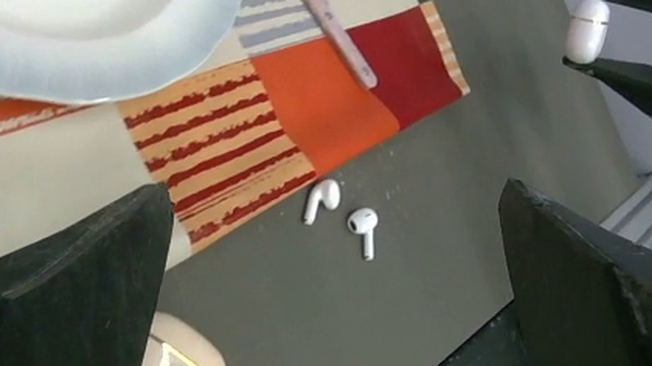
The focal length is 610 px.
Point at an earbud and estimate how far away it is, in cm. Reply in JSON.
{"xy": [326, 193], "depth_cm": 36.4}
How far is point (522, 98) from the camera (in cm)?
58.0
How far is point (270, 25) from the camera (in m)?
0.386
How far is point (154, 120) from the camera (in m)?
0.310
